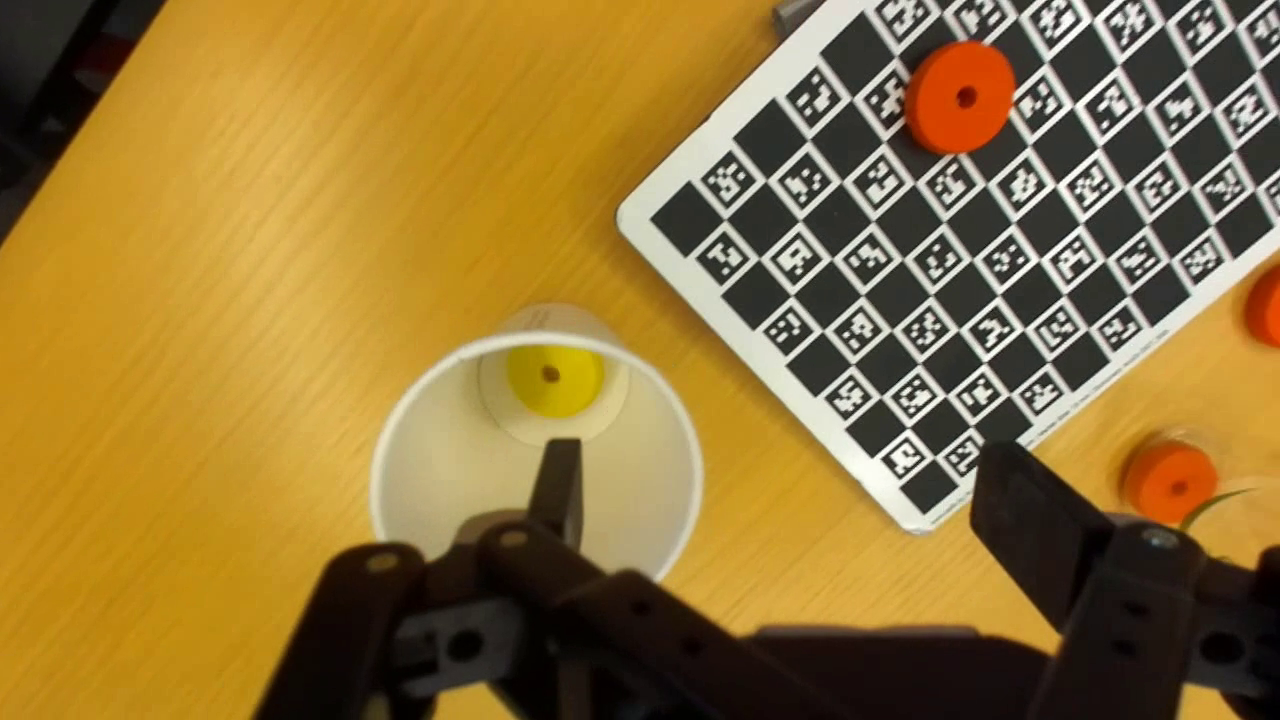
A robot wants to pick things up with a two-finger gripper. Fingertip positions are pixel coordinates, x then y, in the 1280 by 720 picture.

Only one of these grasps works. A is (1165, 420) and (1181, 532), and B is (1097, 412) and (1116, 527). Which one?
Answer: A

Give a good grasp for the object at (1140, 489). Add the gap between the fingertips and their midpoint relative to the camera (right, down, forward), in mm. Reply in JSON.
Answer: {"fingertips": [[1147, 529], [1200, 419]], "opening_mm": 56, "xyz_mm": [239, 50, 331]}

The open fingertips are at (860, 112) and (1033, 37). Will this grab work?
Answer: Yes

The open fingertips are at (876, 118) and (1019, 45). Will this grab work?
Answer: Yes

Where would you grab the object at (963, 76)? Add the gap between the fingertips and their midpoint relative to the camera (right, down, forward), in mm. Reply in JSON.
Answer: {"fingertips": [[940, 183], [965, 8]], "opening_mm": 58, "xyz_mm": [109, -94, 259]}

